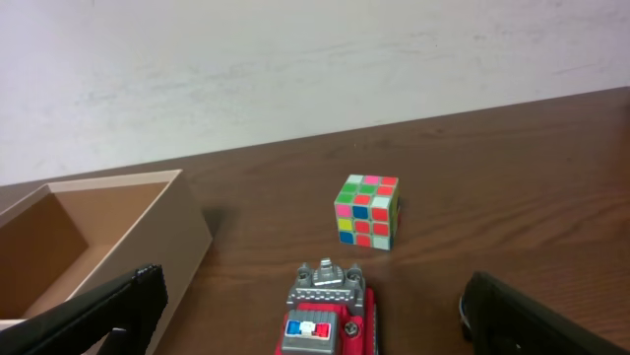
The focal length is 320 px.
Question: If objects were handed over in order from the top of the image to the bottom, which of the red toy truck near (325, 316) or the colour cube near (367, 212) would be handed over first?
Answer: the colour cube

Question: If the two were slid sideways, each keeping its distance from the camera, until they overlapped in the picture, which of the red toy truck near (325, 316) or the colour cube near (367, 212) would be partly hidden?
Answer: the colour cube

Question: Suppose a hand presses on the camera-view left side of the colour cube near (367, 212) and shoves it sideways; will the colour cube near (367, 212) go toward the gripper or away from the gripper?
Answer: away from the gripper

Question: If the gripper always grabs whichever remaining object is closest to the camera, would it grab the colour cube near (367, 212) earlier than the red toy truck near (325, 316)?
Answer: no

